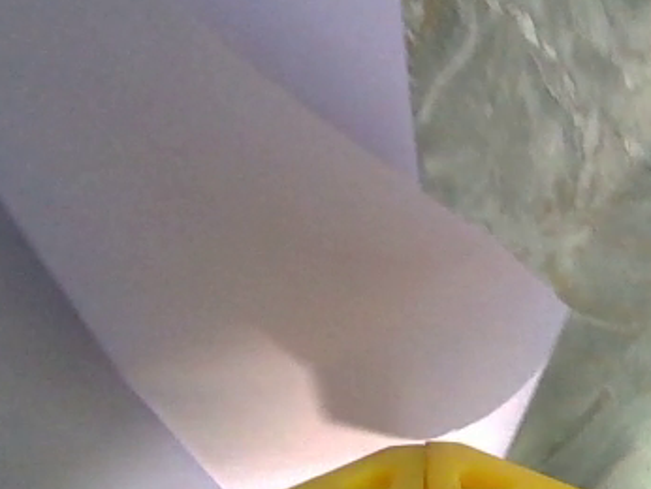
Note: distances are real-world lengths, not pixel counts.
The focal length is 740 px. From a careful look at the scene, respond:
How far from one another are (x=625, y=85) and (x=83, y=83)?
11.4 cm

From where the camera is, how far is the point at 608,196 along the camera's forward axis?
6.20 inches

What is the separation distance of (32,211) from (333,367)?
5.1 centimetres

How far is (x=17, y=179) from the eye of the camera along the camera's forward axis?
0.08 metres

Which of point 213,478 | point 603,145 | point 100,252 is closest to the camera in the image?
point 100,252

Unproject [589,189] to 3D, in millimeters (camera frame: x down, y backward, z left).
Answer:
(-12, -152, -57)

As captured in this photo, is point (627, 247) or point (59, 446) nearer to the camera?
point (59, 446)

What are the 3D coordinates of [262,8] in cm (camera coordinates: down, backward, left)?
(-3.1, -9.6, 0.8)

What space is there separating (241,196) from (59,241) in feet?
0.07

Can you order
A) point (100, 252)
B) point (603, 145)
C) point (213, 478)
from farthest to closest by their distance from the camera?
point (603, 145), point (213, 478), point (100, 252)

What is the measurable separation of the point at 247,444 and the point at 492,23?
0.08 meters

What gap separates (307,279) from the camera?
0.11 metres

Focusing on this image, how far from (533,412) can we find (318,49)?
0.323 ft

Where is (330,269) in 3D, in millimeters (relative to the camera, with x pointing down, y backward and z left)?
(4, -110, -1)

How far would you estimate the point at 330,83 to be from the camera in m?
0.10

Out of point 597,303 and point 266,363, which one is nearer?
point 266,363

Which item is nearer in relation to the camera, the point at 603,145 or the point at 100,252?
the point at 100,252

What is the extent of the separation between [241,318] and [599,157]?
89 mm

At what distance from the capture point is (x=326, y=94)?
106 mm

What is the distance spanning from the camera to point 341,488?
79 millimetres

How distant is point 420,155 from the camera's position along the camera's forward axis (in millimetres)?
120

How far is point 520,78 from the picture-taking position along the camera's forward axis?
0.13 metres

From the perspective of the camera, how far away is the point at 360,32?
0.348 feet
